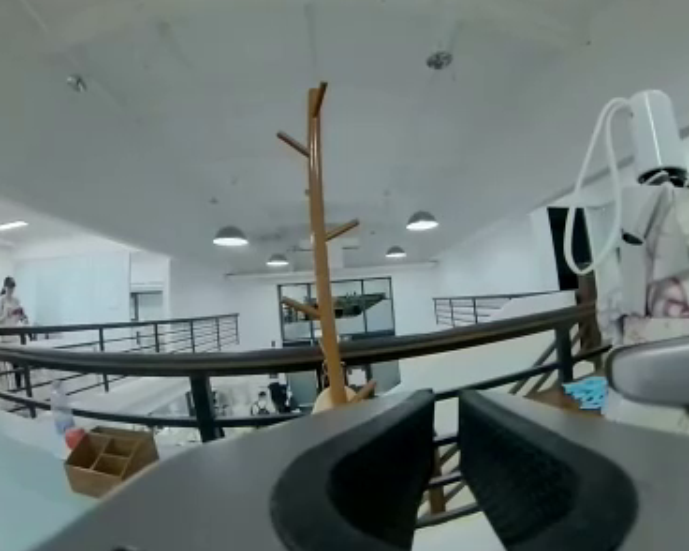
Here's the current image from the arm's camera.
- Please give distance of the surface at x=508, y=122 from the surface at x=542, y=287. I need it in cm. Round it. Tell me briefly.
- Looks like 279 centimeters.
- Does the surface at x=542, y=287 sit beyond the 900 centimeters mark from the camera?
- no
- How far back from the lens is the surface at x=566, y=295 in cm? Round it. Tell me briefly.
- That's 263 centimeters.
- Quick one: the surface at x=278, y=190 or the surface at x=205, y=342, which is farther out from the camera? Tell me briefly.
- The surface at x=205, y=342, I'd say.
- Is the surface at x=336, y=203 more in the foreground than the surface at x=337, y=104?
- no
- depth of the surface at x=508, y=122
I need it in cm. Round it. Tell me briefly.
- The depth is 342 centimeters.
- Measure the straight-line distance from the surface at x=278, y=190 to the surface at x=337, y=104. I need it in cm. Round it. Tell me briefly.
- About 240 centimeters, straight-line.
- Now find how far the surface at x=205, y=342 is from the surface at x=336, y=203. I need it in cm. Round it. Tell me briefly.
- Approximately 460 centimeters.
